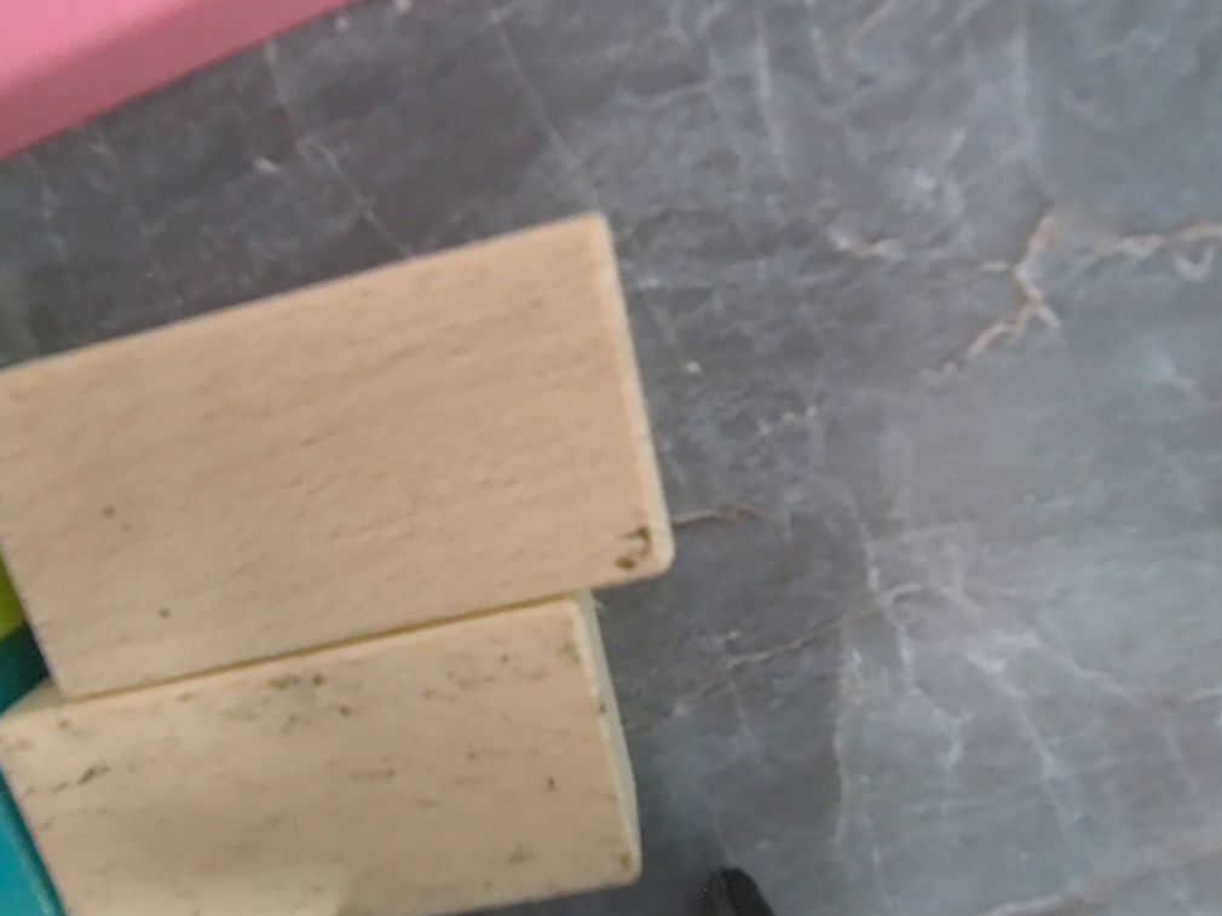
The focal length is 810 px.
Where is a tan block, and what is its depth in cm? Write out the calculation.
Position in the image: (397, 777)
Opposite edges: (34, 837), (620, 734)
Size in pixels = √((620 - 34)² + (837 - 734)²) = 595 px
Actual size ≈ 6.1 cm
Depth = focal length · actual size / size in pixels = 810 · 6.1 / 595 = 8.3 cm
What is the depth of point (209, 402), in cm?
7.1
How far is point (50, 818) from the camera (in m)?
0.082
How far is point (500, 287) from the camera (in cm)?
6.7
